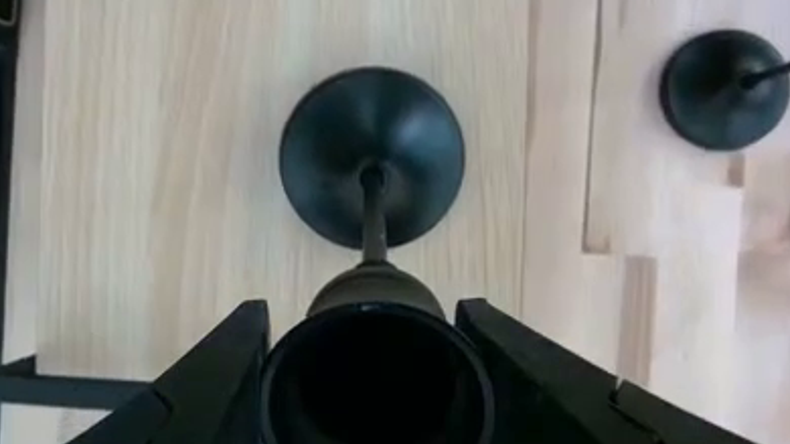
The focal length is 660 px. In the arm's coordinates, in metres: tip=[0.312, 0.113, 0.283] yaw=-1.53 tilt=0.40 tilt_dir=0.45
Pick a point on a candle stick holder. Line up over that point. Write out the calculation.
Candle stick holder: pixel (371, 394)
Where the gripper would land: (376, 337)
Offset right in the image ≈ 0.001 m
Offset up in the image ≈ -0.007 m
Image right, in the arm's axes = (cos(yaw), sin(yaw)) = (cos(-1.53), sin(-1.53)) = (0.041, -0.999)
Image up, in the arm's axes = (-sin(yaw), cos(yaw)) = (0.999, 0.041)
Move = offset right × image right + offset up × image up = 0.001 × (0.041, -0.999) + (-0.007) × (0.999, 0.041) = (-0.007, -0.001) m
Target = tip + move = (0.312, 0.113) + (-0.007, -0.001) = (0.305, 0.112) m
Length of the move = √((-0.007)² + (-0.001)²) = 0.007 m
Lined up to begin with (within 0.02 m)? 0.007 < 0.02, so yes
